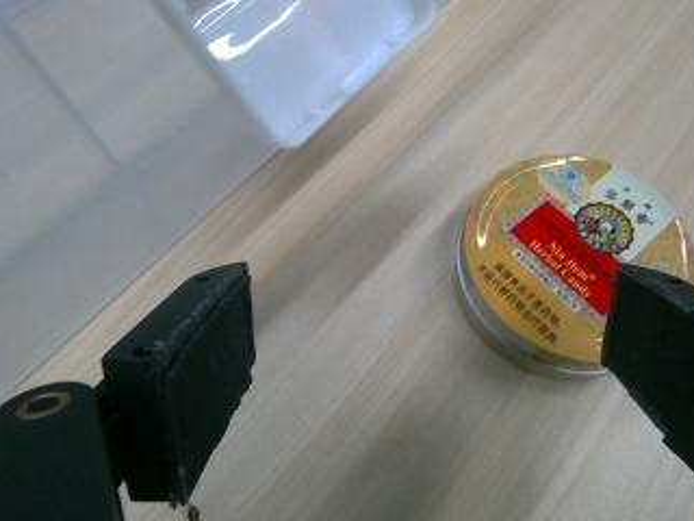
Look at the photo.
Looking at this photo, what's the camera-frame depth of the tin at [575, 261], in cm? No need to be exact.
13
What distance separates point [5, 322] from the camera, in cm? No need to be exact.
16
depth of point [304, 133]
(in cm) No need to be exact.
13
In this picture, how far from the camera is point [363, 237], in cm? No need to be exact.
17
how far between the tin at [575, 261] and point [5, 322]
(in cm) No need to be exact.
18
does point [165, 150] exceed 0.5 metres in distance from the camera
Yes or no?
no
